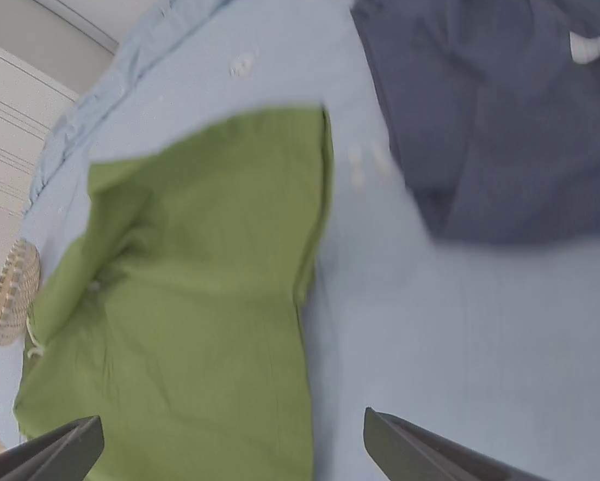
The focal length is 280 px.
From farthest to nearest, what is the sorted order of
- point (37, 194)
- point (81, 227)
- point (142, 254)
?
point (37, 194)
point (81, 227)
point (142, 254)

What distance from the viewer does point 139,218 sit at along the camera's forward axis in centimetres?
22.0

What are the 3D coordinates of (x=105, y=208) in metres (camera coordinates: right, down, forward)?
(-0.160, -0.031, 0.199)

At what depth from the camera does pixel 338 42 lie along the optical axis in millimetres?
267

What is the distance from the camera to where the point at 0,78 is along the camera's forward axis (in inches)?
30.87

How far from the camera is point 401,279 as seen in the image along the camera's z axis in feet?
0.512

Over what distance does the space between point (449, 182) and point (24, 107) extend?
71.85 inches

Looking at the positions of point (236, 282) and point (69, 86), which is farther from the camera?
point (69, 86)

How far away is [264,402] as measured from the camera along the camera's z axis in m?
0.148

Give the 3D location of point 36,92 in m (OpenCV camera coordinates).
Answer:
(-1.232, -0.814, 0.938)

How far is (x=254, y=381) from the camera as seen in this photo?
0.510 feet

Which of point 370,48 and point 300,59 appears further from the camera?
point 300,59

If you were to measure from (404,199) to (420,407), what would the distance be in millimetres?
115

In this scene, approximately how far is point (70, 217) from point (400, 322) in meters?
0.648

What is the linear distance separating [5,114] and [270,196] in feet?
6.033

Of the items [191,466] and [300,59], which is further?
[300,59]

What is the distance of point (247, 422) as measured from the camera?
0.147m

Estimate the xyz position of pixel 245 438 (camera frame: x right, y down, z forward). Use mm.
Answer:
(-28, 119, 144)

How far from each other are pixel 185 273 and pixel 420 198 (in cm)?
16.1

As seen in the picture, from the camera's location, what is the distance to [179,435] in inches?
6.38

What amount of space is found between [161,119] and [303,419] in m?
0.451

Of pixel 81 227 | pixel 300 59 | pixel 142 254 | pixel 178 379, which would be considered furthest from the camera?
pixel 81 227

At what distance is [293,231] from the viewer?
16.8 cm
